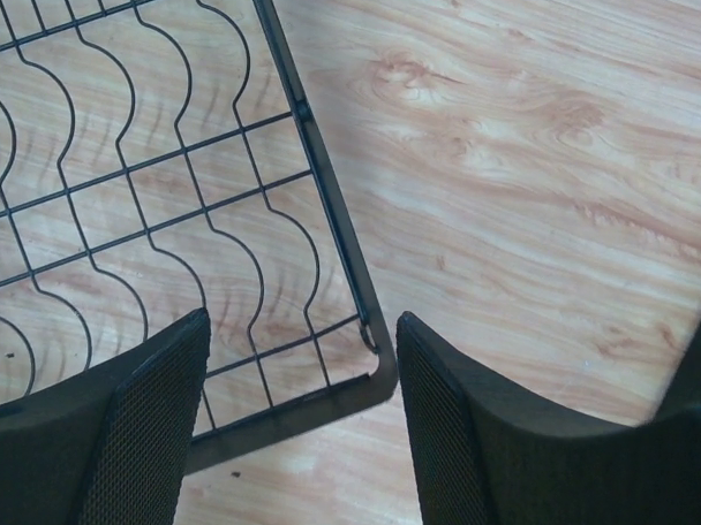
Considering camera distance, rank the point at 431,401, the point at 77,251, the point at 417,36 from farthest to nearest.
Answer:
1. the point at 417,36
2. the point at 77,251
3. the point at 431,401

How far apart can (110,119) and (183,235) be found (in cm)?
8.6

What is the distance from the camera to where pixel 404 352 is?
0.132 metres

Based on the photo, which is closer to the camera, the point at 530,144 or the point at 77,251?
the point at 77,251

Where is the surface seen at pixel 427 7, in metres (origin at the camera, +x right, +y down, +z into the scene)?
(0.049, -0.165, 0.320)

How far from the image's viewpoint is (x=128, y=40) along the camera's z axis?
299 millimetres

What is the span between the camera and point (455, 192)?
0.324m

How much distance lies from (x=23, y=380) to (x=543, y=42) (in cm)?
39.7

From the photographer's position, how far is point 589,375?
33.7cm

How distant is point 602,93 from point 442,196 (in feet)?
0.422

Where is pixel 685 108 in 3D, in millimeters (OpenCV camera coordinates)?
(224, -103, 342)

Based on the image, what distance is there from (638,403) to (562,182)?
15.6cm

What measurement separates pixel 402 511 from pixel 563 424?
11.30 inches

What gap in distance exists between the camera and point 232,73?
30.6cm

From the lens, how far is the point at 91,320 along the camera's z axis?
299mm

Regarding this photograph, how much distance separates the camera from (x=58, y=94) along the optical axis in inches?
11.58

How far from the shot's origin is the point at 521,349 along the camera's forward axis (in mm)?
331

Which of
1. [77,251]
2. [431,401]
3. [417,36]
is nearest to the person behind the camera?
[431,401]

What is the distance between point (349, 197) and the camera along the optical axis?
12.45 inches

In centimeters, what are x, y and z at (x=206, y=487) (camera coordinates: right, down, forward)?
(-9.1, 14.2, 30.8)

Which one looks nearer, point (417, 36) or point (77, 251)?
point (77, 251)

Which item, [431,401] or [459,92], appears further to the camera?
[459,92]

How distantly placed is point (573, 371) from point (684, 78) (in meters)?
0.210
